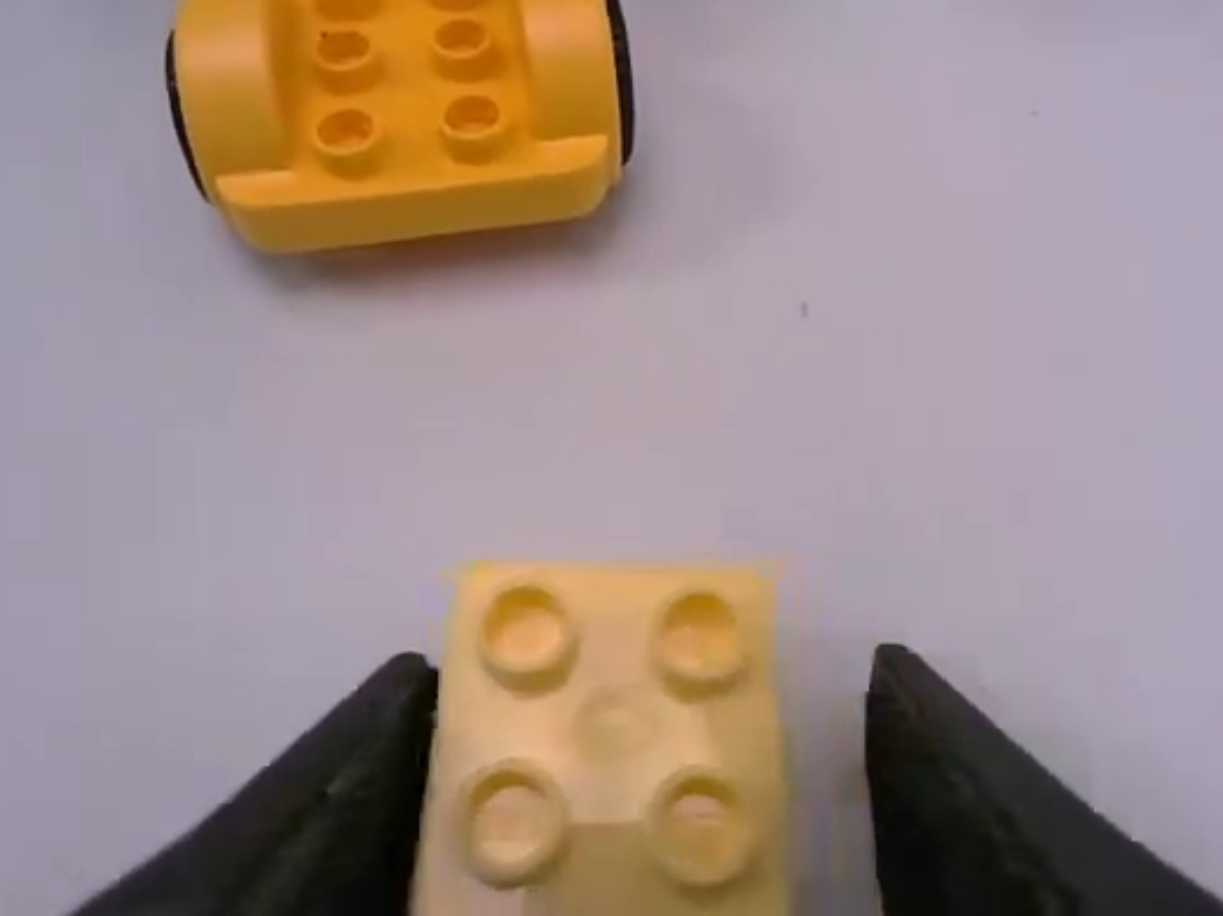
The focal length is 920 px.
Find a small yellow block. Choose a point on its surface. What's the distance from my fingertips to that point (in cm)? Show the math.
Where the fingertips would meet: at (653, 701), depth ≈ 9.5 cm
Small yellow block: at (607, 753), depth ≈ 7.9 cm
Ahead = object depth - fingertip depth = 7.9 - 9.5 = -1.6 cm
Right of the fingertips ≈ -0.4 cm
Down from the fingertips ≈ -0.1 cm
Straight-line distance = √(ahead² + right² + down²) = √((-1.6)² + (-0.4)² + (-0.1)²) = 1.7 cm
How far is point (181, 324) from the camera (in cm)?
13.1
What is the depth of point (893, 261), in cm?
14.3
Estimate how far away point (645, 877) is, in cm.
7.5
